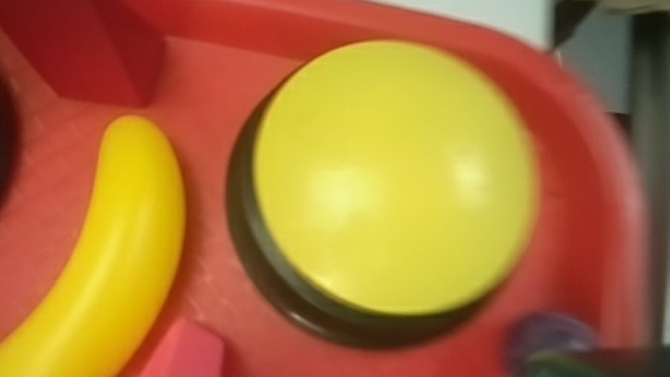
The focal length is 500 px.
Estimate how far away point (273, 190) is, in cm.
11.6
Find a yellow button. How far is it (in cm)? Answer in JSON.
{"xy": [393, 178], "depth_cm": 11.6}
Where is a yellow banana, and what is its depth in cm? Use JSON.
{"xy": [100, 284], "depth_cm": 12.0}
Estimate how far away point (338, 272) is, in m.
0.114
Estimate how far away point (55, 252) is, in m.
0.141
